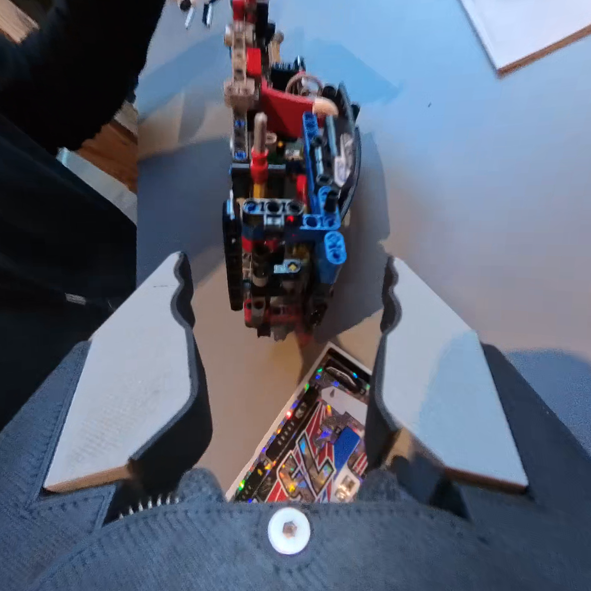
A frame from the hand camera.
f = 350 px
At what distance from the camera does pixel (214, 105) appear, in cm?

37.6 centimetres

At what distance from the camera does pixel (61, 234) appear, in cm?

32.6 centimetres

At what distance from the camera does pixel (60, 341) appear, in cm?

28.9 centimetres

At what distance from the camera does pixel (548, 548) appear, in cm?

5.3 centimetres

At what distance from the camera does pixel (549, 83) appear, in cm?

19.7 centimetres

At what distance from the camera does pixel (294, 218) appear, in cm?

13.4 centimetres

